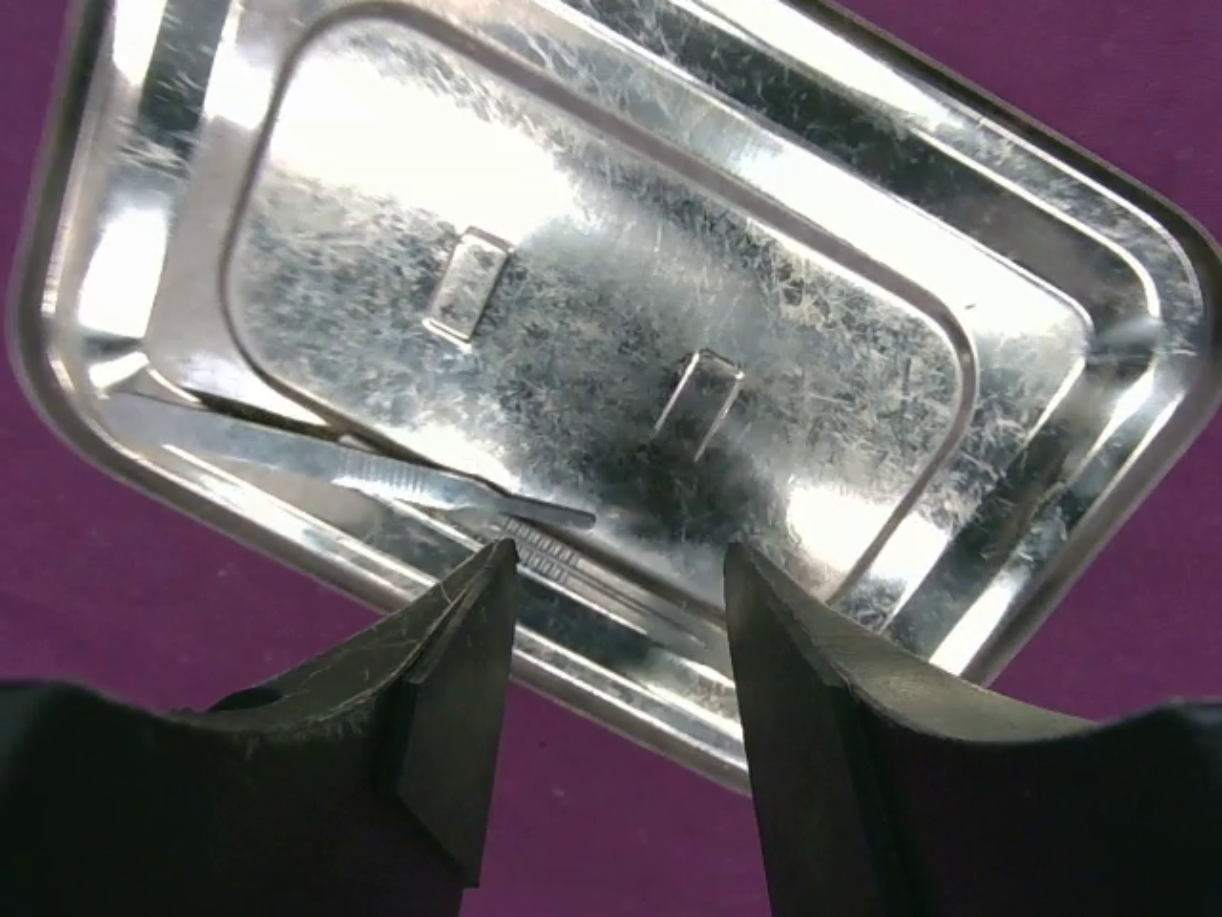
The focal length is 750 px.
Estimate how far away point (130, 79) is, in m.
0.17
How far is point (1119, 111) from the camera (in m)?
0.15
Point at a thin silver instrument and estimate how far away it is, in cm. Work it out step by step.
Location: (146, 419)
Edges: (104, 408), (593, 524)
Apparent size = √((593 - 104)² + (524 - 408)²) = 503 px
True size ≈ 12.9 cm
Depth = focal length · true size / apparent size = 750 · 12.9 / 503 = 19.2 cm
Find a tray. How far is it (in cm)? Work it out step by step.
Location: (707, 276)
Edges: (72, 40), (1090, 553)
Apparent size = √((1090 - 72)² + (553 - 40)²) = 1140 px
True size ≈ 26.1 cm
Depth = focal length · true size / apparent size = 750 · 26.1 / 1140 = 17.2 cm
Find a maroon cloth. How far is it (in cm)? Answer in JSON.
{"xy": [125, 597], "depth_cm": 20.8}
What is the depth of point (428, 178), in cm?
16.7
